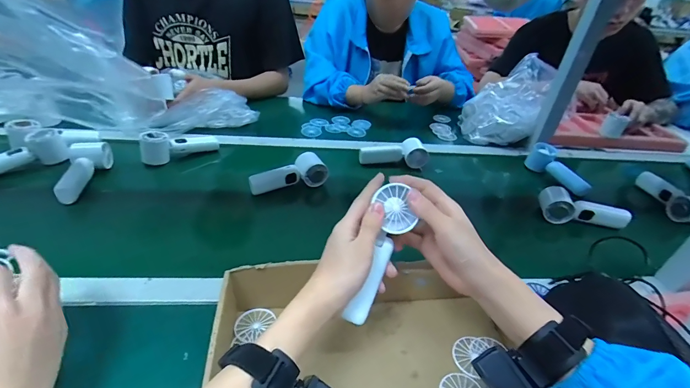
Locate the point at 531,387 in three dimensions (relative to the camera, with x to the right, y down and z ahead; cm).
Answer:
(16.1, 16.7, 29.3)

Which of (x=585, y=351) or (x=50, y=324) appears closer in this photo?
(x=585, y=351)

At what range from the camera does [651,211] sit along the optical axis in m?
0.786

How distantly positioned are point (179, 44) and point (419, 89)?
2.362 ft

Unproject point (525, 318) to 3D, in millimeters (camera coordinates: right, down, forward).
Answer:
(164, 113, 308)

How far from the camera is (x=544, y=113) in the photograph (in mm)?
815

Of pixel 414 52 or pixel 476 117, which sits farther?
pixel 414 52

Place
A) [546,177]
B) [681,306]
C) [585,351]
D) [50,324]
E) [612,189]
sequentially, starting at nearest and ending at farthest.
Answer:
[585,351], [50,324], [681,306], [546,177], [612,189]

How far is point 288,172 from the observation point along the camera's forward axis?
66.5 centimetres

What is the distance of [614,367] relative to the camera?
0.860ft

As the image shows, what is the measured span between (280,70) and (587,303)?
98.6cm

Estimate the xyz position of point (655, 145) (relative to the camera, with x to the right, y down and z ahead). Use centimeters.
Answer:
(88.2, -13.9, 96.3)

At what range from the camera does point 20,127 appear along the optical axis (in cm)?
74.6

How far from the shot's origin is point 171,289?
0.463 meters

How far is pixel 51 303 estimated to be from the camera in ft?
1.089

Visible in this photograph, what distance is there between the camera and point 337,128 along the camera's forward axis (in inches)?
36.97

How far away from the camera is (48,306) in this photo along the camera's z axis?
327 millimetres

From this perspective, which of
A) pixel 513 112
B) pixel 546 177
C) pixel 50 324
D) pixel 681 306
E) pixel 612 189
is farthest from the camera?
pixel 612 189

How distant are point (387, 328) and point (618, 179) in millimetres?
949

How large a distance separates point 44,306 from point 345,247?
11.43 inches

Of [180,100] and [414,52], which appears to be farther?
[414,52]

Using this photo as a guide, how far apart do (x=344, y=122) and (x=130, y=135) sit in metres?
0.531

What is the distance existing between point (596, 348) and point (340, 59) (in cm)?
100.0
